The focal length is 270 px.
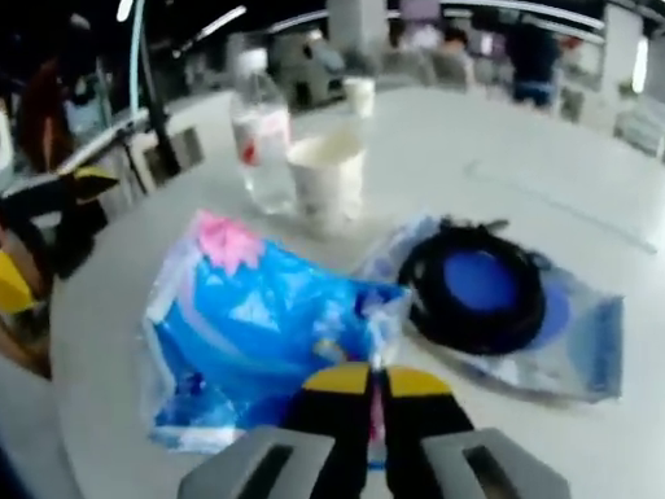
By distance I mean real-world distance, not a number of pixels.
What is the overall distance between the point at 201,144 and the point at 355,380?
1894mm

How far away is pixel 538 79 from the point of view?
1.429 metres

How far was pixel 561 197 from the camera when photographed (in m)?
0.258

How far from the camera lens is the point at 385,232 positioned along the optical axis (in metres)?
0.255

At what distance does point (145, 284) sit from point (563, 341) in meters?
0.383

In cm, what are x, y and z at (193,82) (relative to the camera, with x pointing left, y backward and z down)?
(264.2, -388.2, -295.3)

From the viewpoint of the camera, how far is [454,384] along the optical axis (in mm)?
141

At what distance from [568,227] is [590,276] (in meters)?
0.075

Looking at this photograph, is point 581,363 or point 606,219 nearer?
point 581,363

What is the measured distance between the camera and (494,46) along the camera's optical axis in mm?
2010

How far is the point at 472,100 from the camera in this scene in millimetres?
653

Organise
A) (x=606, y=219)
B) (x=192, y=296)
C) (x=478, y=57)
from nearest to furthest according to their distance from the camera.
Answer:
(x=192, y=296)
(x=606, y=219)
(x=478, y=57)

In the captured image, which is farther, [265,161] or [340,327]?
[265,161]

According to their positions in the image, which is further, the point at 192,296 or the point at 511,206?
the point at 511,206

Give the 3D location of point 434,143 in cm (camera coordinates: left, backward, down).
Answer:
(-16.4, -40.7, -17.6)

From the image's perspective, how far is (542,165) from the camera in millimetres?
325

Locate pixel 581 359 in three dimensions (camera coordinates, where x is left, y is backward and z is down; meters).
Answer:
(-0.159, -0.115, 0.076)

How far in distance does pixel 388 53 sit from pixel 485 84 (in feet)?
3.249

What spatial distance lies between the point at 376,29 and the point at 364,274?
521.3 centimetres

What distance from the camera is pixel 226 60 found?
393.8 centimetres

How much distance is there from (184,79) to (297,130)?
4990 millimetres

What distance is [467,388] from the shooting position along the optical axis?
137 mm

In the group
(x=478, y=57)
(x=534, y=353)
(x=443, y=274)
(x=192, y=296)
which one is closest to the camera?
(x=192, y=296)
